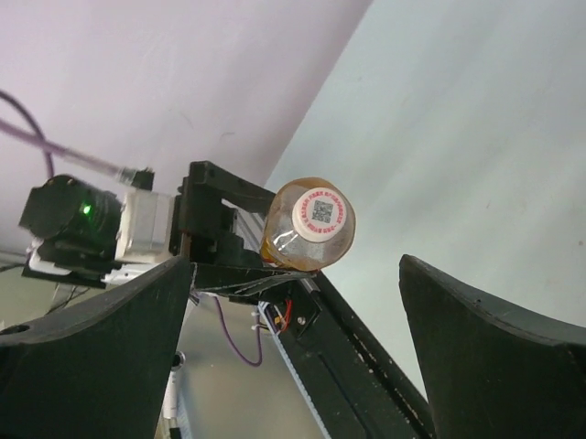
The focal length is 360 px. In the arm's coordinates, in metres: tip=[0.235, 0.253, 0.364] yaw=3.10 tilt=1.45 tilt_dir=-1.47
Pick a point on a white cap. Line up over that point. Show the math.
White cap: at (320, 214)
Where the gripper would land: (550, 349)
Error right in the image ≈ -0.031 m
Error up in the image ≈ 0.056 m
Image right, in the arm's axes = (cos(yaw), sin(yaw)) = (cos(3.10), sin(3.10)) = (-0.999, 0.042)
Image up, in the arm's axes = (-sin(yaw), cos(yaw)) = (-0.042, -0.999)
Move = error right · image right + error up · image up = -0.031 · (-0.999, 0.042) + 0.056 · (-0.042, -0.999) = (0.029, -0.057) m
Target = tip + move = (0.235, 0.253) + (0.029, -0.057) = (0.264, 0.196) m
Length of the move = √(0.029² + (-0.057)²) = 0.064 m
Lined up before the move (within 0.02 m)? 0.064 ≥ 0.02, so no
